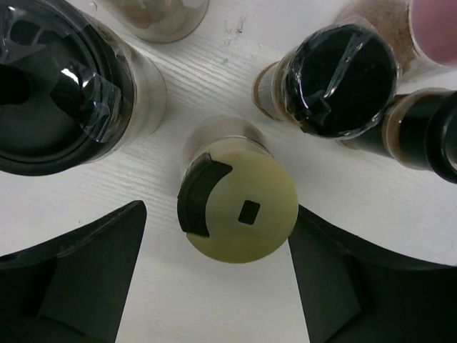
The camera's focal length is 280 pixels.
Q: sideways offset the cap seen at x=238, y=201 vs gripper
A rough figure will do.
A: Right 0.01 m.
